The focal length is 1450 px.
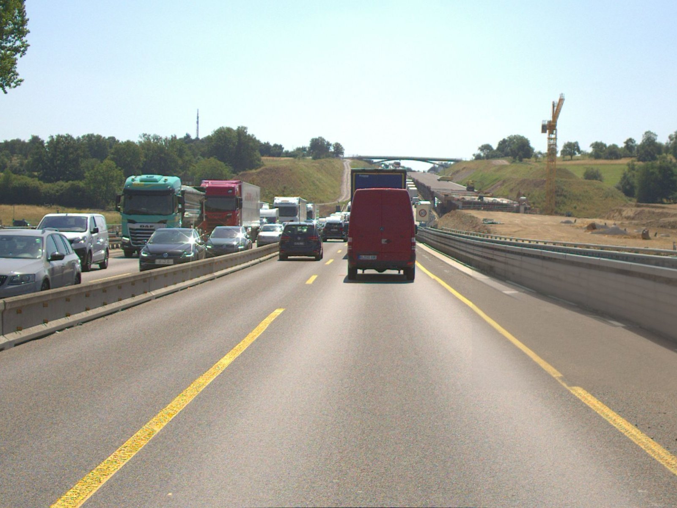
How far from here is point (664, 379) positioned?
14.9 metres

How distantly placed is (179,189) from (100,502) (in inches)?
2261

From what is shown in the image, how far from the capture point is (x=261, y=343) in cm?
1895

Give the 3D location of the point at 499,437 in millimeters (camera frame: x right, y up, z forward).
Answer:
(1208, -1374, 10899)

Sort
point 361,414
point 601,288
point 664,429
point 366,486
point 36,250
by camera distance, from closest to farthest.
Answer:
point 366,486, point 664,429, point 361,414, point 601,288, point 36,250

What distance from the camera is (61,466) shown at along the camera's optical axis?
30.6 ft

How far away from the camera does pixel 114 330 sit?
20.9 metres

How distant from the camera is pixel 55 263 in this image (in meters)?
24.3

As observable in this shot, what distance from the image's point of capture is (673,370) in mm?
15488

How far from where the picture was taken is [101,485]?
28.2ft

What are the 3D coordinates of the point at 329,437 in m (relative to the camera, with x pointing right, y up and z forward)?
(-0.07, -1.35, 10.75)

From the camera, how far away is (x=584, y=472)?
9310 millimetres

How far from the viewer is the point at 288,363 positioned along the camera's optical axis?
640 inches

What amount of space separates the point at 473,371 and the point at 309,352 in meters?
2.82

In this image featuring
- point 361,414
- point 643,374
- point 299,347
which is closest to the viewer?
point 361,414

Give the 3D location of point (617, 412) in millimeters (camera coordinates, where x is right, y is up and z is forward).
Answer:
(2371, -1345, 12319)

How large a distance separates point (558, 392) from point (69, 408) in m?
4.56

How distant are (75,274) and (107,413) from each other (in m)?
13.8

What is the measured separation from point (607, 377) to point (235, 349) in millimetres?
5076

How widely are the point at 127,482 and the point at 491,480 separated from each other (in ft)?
7.30

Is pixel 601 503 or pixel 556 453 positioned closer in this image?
pixel 601 503

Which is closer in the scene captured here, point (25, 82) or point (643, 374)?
point (643, 374)
